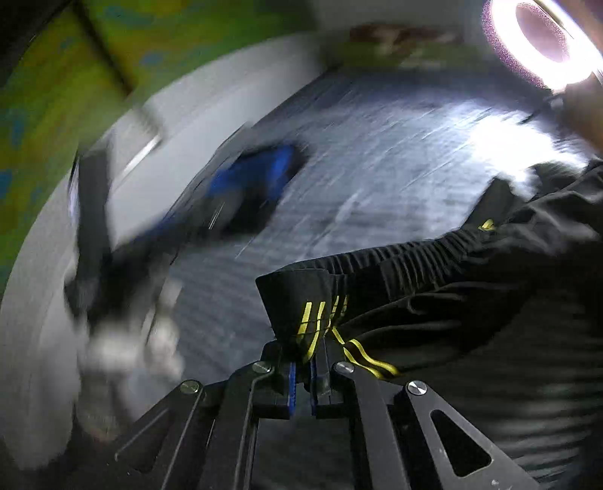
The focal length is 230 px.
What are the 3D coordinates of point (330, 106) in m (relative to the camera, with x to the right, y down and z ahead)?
(0.103, -0.548, 0.703)

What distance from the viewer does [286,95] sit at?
109.6cm

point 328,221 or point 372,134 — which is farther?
point 372,134

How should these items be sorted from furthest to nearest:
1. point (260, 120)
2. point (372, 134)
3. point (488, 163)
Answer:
point (260, 120), point (372, 134), point (488, 163)

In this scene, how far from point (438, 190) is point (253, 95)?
995 millimetres

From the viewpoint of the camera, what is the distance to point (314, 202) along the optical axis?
41.2cm

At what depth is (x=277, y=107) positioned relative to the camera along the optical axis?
934 mm

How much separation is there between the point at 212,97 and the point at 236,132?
0.210 meters

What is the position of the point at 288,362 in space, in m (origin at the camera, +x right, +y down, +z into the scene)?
(-0.005, 0.042, 0.086)

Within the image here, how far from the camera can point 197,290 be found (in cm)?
40.4

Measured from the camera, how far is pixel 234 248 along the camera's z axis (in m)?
0.428

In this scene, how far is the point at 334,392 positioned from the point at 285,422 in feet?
0.689

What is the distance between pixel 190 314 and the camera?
37.8 cm

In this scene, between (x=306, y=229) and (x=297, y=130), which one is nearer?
(x=306, y=229)

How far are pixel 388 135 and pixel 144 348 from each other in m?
0.570

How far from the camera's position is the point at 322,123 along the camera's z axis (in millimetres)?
616

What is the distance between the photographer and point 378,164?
40.9 cm
